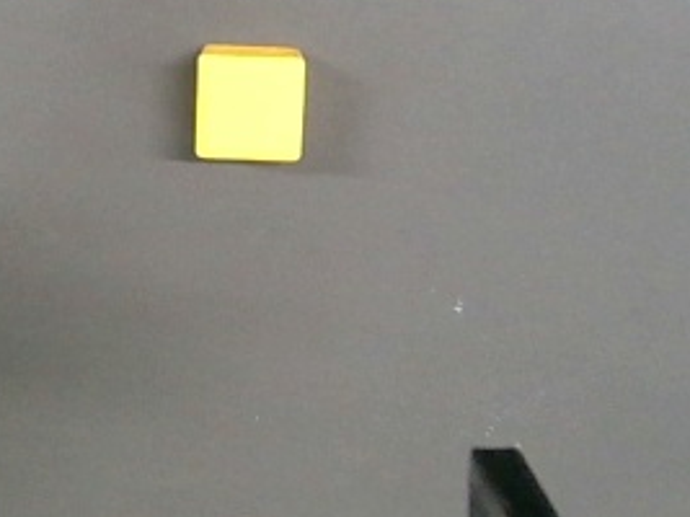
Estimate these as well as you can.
Would a 8 cm slot accommodate the yellow block widthwise?
Answer:
yes
What is the depth value of the yellow block? No need to be exact.
Answer:
~47 cm
